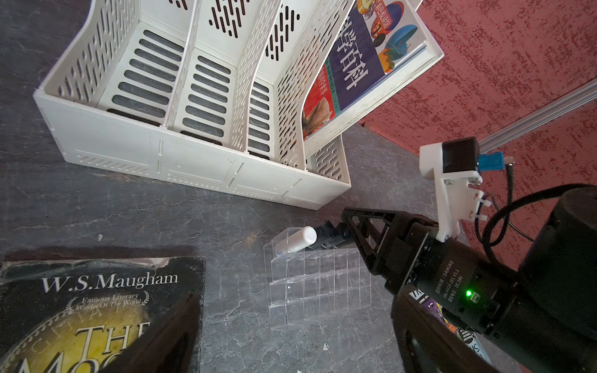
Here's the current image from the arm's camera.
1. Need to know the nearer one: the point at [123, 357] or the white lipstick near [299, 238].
The point at [123, 357] is nearer the lens.
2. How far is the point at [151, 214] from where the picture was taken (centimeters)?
Somewhere near 23.7 cm.
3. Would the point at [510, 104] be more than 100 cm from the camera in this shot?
no
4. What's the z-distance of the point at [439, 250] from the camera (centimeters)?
Maybe 18.6 cm.
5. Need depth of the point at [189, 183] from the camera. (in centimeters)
Close to 26.6 cm.
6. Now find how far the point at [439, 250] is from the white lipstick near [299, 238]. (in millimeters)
Roughly 130 mm in a straight line.
